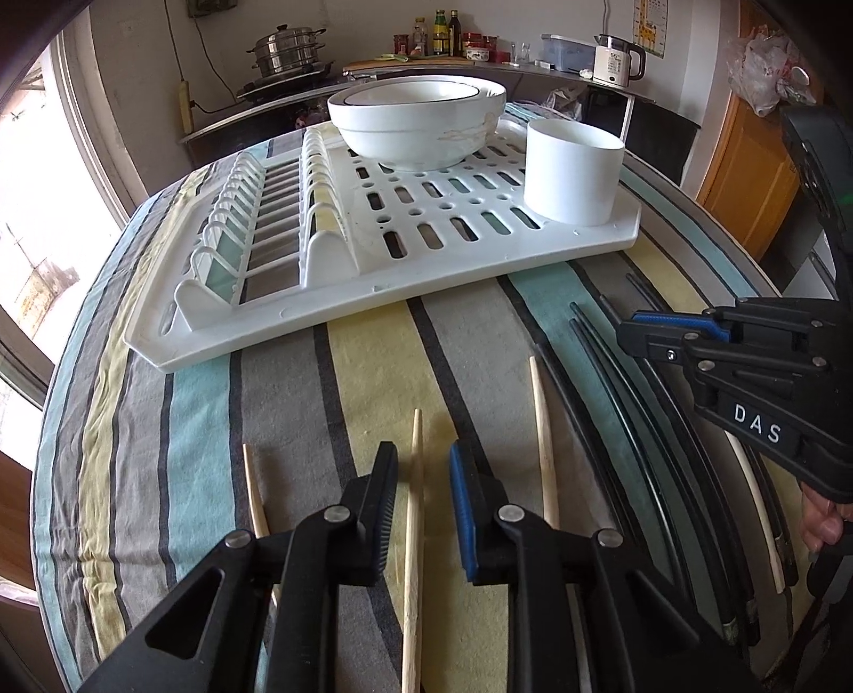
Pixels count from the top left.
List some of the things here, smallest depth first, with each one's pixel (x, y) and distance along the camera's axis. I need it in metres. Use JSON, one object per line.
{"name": "wooden chopstick", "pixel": [412, 626], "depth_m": 0.091}
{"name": "wooden chopstick", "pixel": [550, 512], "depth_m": 0.110}
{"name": "wooden chopstick", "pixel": [260, 526], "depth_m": 0.110}
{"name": "black chopstick", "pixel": [595, 451], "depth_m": 0.123}
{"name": "white plastic dish rack", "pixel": [319, 232], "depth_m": 0.148}
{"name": "white cup", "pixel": [572, 168], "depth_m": 0.156}
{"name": "black chopstick", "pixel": [642, 284], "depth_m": 0.175}
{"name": "white bowl", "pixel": [425, 122], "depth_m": 0.184}

